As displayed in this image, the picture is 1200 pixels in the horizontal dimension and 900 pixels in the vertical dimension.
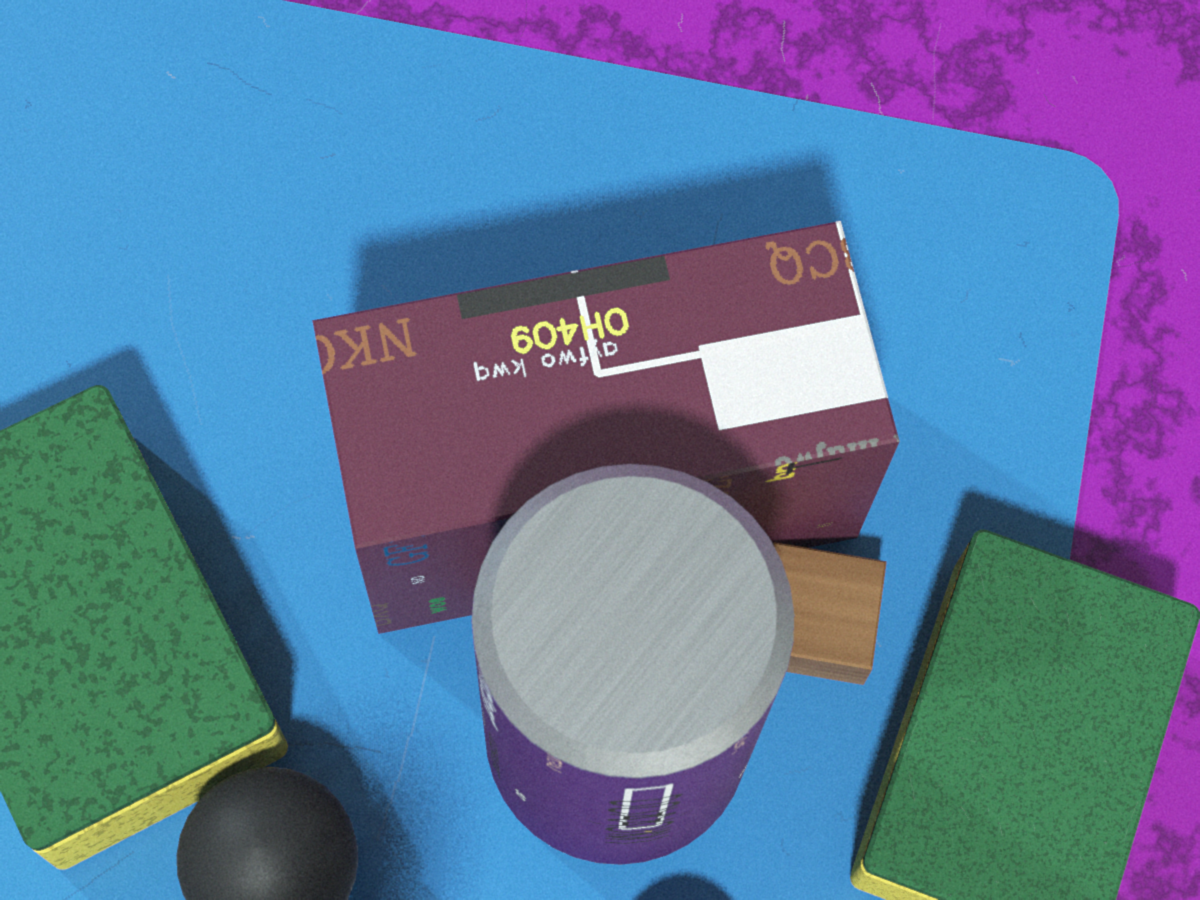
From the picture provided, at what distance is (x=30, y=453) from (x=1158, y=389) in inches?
11.57

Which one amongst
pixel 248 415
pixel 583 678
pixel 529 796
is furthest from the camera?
pixel 248 415

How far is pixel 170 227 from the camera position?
63.1 centimetres

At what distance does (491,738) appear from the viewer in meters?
0.525

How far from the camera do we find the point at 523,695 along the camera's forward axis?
467mm

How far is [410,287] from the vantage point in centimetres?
62.7

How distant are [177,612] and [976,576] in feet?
0.637

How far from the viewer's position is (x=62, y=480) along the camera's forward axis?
570mm

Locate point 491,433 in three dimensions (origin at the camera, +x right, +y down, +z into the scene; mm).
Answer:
(-25, -4, 531)

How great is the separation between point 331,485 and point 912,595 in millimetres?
153

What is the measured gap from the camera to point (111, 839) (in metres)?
0.569

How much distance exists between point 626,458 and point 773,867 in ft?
0.390

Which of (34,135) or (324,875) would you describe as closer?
(324,875)

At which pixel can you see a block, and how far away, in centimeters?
[833,612], 58.2 centimeters

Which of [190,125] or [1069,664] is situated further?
[190,125]

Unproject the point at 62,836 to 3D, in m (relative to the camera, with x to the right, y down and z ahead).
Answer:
(-0.125, 0.090, 0.544)

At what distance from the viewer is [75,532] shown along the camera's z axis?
566 millimetres

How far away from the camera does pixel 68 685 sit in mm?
554
